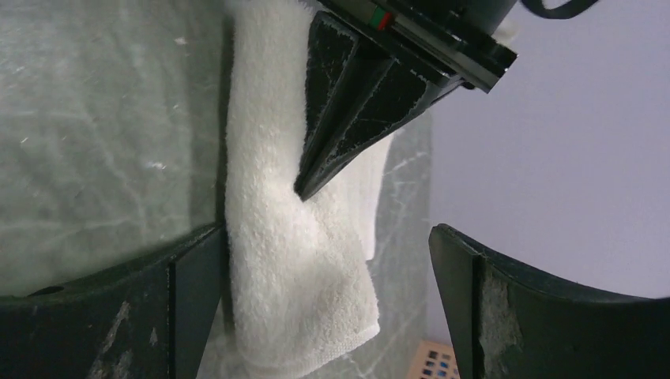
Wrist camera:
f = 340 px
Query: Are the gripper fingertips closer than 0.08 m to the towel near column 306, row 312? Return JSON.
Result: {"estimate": true}
